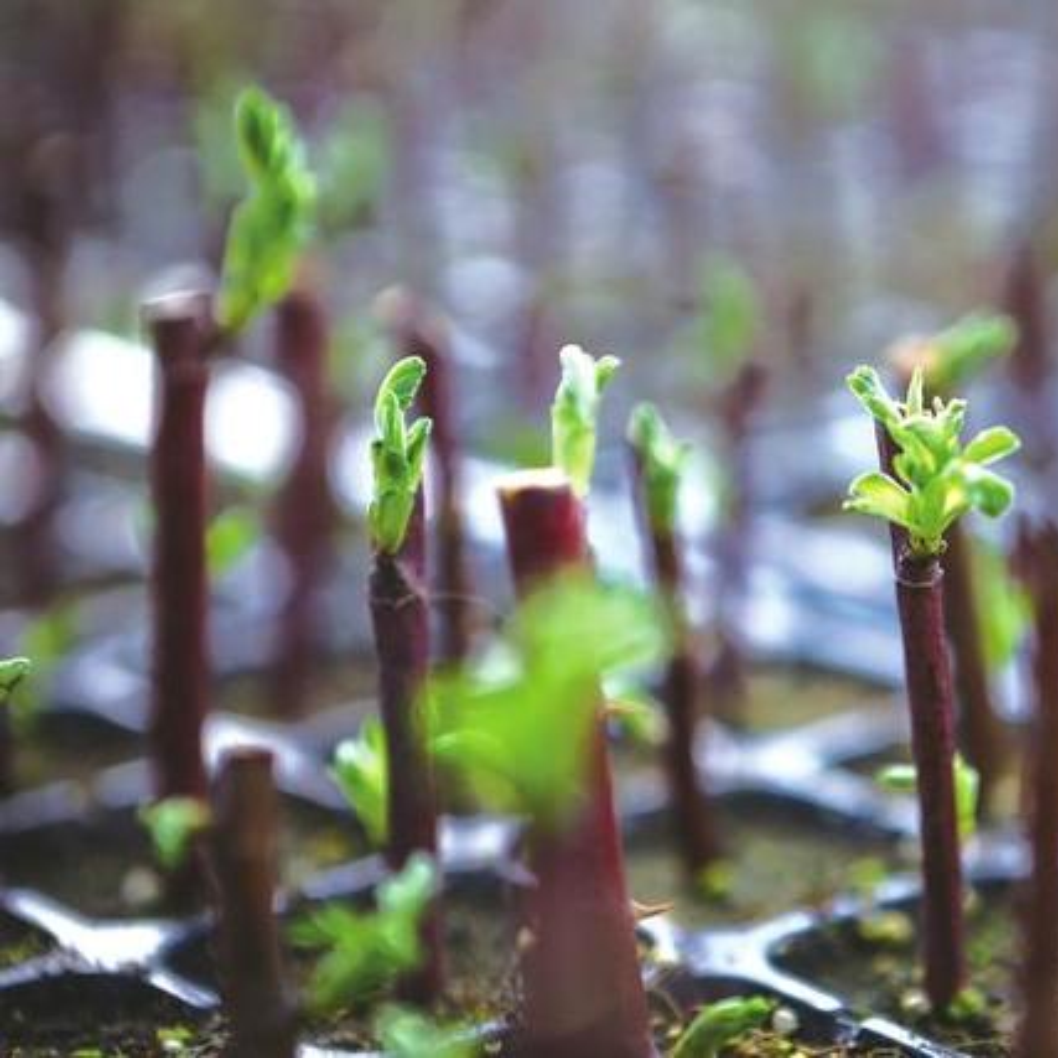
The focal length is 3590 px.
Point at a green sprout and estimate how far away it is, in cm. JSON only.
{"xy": [546, 695], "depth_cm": 31.8}
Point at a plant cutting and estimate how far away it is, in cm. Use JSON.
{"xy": [920, 546], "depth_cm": 37.0}
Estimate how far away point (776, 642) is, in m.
0.574
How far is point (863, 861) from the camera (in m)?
0.473
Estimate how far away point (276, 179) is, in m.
0.401
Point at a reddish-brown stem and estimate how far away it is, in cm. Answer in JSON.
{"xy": [179, 541], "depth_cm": 42.0}
